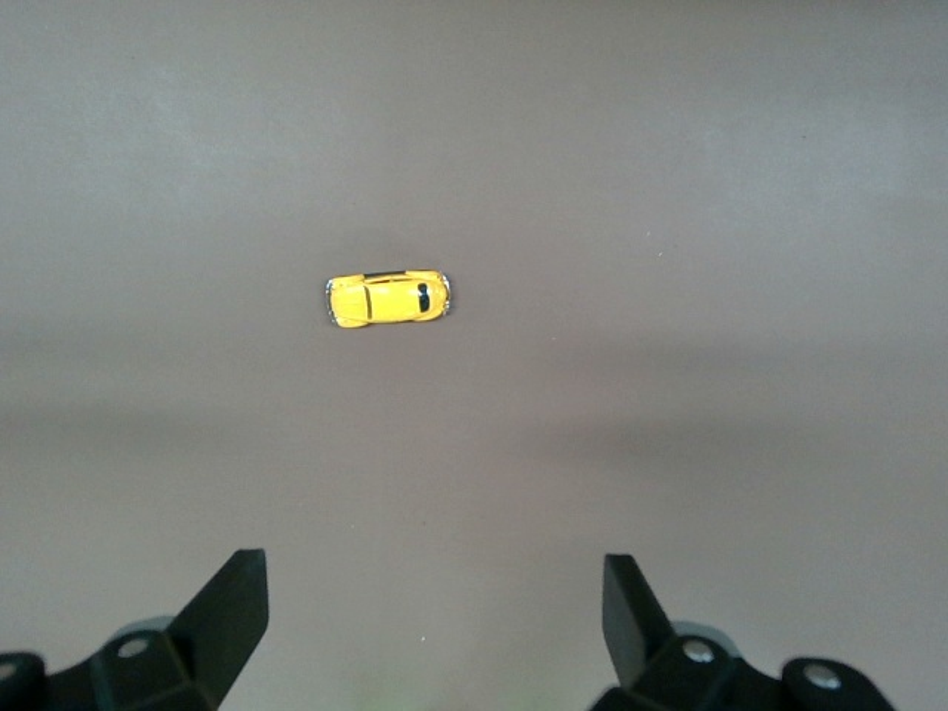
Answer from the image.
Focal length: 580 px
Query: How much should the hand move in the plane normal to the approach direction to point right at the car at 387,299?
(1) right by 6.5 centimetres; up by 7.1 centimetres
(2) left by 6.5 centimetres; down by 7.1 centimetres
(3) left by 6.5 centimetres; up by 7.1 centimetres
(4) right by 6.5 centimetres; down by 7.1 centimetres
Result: 3
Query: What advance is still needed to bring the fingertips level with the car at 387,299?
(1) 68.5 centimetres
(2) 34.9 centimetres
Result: 2
